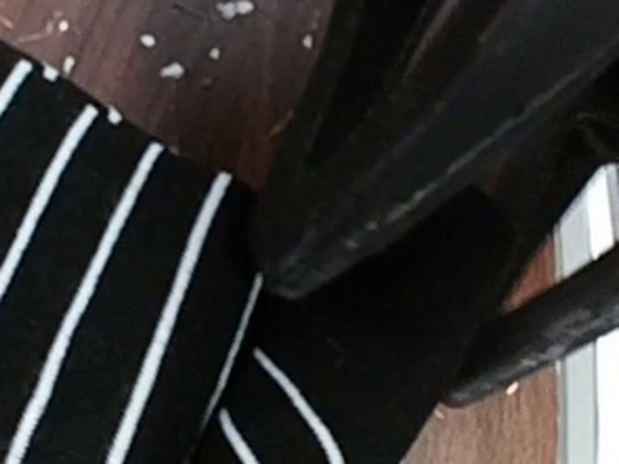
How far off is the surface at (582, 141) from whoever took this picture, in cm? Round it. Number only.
12
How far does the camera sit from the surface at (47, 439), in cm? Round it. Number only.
9
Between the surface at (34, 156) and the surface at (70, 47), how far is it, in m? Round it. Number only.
0.03
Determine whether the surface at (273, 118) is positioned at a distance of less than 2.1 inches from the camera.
No
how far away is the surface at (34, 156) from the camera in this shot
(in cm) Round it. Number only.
10
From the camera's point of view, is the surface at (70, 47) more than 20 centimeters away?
No
